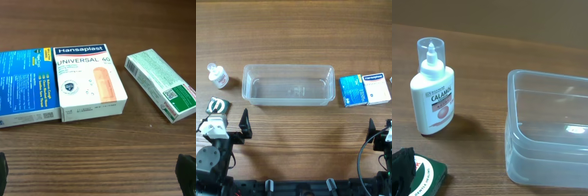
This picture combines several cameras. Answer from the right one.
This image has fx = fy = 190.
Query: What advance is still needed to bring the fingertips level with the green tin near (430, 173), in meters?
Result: 0.078 meters
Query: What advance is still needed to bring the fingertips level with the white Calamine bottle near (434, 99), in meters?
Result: 0.142 meters
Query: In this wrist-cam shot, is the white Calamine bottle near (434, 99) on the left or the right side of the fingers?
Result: left
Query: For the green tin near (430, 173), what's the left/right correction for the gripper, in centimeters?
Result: 8.6 centimeters left
